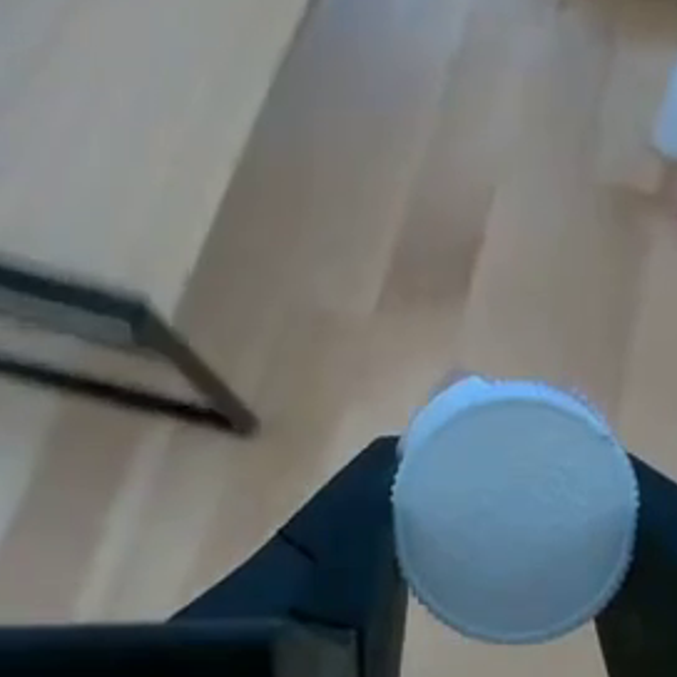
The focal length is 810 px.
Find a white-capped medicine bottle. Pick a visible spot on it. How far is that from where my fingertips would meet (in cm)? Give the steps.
Where the fingertips would meet: at (509, 484), depth ≈ 11.0 cm
White-capped medicine bottle: at (513, 508), depth ≈ 8.6 cm
Forward = object depth - fingertip depth = 8.6 - 11.0 = -2.4 cm
Right of the fingertips ≈ -0.2 cm
Down from the fingertips ≈ -0.1 cm
Total distance = sqrt(forward^2 + right^2 + down^2) = sqrt((-2.4)^2 + (-0.2)^2 + (-0.1)^2) = 2.4 cm
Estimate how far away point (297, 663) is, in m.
0.04
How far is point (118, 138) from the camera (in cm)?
30.5
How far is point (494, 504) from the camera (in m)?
0.09
